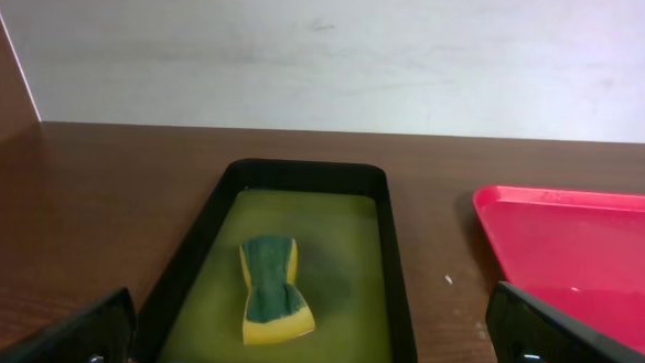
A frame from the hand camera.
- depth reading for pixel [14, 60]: 0.589 meters
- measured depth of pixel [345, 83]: 0.583 meters
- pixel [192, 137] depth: 0.595 meters
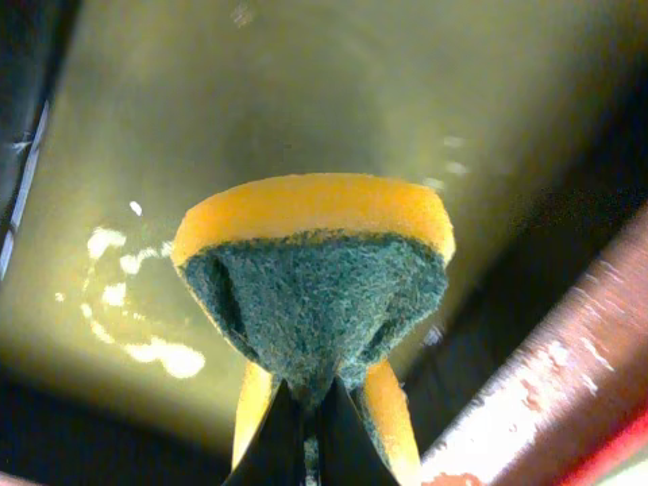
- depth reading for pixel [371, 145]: 0.159 meters
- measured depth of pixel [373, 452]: 0.062 meters
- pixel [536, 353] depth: 0.204 meters
